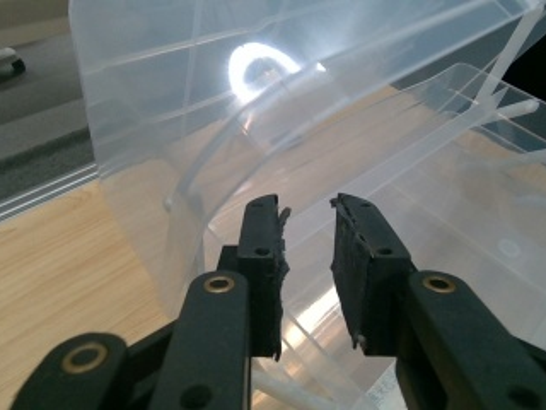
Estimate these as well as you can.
Q1. Range to the surface at 63,111, in mm?
A1. 1412 mm

Q2. Identify whichever of the surface at 72,236 and the surface at 65,57 lies farther from the camera.
A2. the surface at 65,57

Q3. The surface at 74,255 vs the surface at 28,86: is the first one farther from the camera?
A3. nope

Q4. How distant is the surface at 75,378 from the surface at 2,275, in mm?
A4. 373 mm

Q5. Find the depth of the surface at 75,378. Answer in mm.
A5. 53 mm

